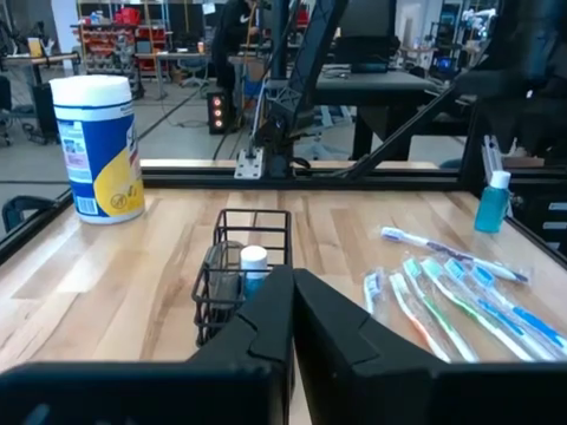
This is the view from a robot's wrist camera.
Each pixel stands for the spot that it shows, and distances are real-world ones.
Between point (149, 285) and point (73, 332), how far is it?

Around 3.9 in.

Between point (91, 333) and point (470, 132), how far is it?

Around 26.7 in.

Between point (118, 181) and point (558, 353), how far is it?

Around 22.2 in.

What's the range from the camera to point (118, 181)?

Depth: 22.0 in.

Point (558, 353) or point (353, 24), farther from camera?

Looks like point (353, 24).

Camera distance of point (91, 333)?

Roughly 14.5 in.

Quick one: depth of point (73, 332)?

Somewhere near 14.4 in.

